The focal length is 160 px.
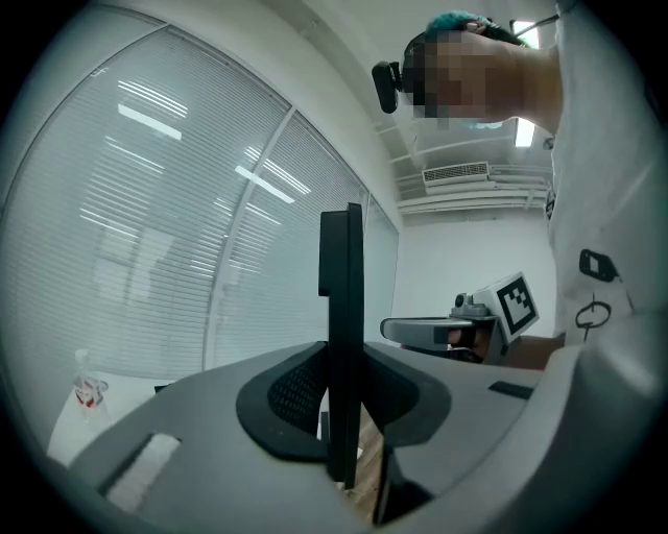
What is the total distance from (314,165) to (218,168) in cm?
63.2

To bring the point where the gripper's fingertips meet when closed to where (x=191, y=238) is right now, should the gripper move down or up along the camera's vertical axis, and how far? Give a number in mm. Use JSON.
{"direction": "up", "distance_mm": 160}

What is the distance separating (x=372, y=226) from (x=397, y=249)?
0.829 metres

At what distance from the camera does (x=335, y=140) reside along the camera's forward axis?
1080 millimetres

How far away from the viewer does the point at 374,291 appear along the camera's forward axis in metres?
1.601

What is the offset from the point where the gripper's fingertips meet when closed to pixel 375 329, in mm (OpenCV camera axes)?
(428, 642, 1521)

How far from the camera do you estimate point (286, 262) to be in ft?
2.697

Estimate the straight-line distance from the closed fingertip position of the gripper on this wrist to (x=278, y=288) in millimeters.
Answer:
745

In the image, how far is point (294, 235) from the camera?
86.2cm

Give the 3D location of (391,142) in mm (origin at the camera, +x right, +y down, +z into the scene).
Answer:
(800, -1758, 1826)

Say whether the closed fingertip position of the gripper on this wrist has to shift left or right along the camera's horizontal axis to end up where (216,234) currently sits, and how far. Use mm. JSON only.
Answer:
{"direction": "left", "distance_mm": 497}

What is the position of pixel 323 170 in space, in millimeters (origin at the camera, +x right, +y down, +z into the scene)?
(-89, -688, 1029)

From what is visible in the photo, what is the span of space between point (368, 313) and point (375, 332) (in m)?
0.317

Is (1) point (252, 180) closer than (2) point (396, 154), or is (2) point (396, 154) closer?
(1) point (252, 180)

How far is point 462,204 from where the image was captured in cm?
162.6

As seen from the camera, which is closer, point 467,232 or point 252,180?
point 252,180

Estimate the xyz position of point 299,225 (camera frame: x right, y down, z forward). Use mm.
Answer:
(-211, -233, 882)

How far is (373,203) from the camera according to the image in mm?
1617

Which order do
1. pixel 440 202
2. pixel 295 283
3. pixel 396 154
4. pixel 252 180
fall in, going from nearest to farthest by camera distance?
pixel 252 180 → pixel 295 283 → pixel 440 202 → pixel 396 154

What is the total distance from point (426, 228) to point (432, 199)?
0.496m

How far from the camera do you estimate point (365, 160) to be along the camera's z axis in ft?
4.804

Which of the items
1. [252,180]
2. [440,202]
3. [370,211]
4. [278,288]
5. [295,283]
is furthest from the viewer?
[440,202]

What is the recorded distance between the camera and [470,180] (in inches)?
57.16

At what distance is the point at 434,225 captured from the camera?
2.116 metres

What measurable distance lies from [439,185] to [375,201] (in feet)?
3.173

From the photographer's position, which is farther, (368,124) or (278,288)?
(368,124)

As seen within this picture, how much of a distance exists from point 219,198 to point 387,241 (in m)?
1.783
